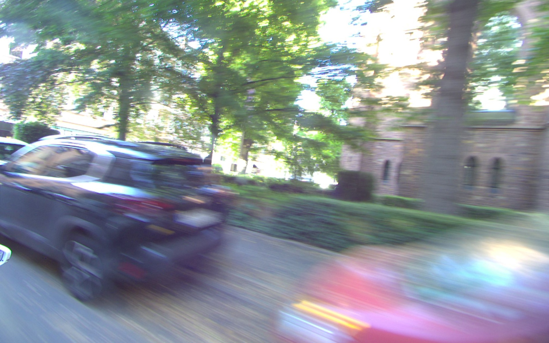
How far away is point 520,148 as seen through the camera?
13632mm

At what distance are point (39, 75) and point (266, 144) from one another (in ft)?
32.2

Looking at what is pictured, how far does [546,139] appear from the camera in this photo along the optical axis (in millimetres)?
12751

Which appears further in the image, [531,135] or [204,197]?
[531,135]

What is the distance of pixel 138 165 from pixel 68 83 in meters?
15.8

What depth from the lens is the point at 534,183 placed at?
1330 centimetres

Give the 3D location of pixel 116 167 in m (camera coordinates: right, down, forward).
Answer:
(-1.74, -0.12, 3.08)

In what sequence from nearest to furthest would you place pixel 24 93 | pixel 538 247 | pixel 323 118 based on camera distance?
pixel 538 247 < pixel 323 118 < pixel 24 93

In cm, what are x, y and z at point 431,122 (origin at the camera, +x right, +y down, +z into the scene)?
(328, -115, 593)

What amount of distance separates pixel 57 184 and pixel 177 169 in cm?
133

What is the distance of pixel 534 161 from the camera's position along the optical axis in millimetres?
13407

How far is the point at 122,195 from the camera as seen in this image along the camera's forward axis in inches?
108

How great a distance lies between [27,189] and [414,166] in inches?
655

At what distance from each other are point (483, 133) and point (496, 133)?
0.55m

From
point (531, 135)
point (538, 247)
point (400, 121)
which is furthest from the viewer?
point (531, 135)

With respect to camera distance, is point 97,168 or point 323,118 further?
point 323,118

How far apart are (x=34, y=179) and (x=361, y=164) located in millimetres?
20468

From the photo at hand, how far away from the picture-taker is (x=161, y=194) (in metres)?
2.93

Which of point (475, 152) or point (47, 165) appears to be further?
point (475, 152)

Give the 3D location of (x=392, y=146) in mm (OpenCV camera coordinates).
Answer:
(8780, -2379, 21176)

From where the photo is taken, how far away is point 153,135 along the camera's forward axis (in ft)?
63.7

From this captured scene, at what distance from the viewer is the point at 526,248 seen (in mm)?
1514

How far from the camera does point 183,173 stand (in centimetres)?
339
